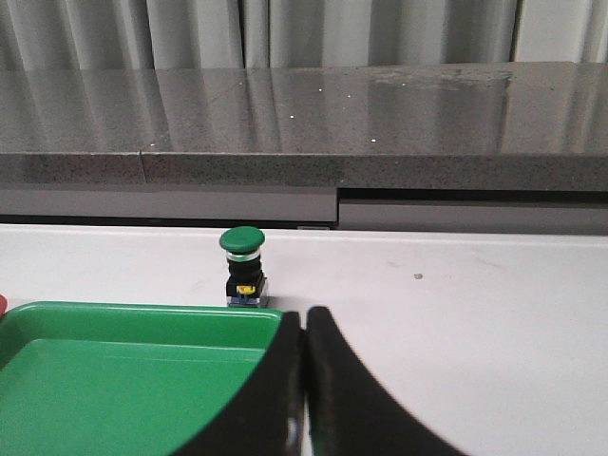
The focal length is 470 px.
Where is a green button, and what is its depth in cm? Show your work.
Location: (241, 239)
Endpoints: (219, 239), (264, 239)
Size in pixels = 264 - 219 = 45 px
Actual size ≈ 3.7 cm
Depth = focal length * actual size / size in pixels = 470 * 3.7 / 45 = 38.6 cm
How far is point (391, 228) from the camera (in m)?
0.558
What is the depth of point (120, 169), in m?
0.543
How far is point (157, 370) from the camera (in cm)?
36.2
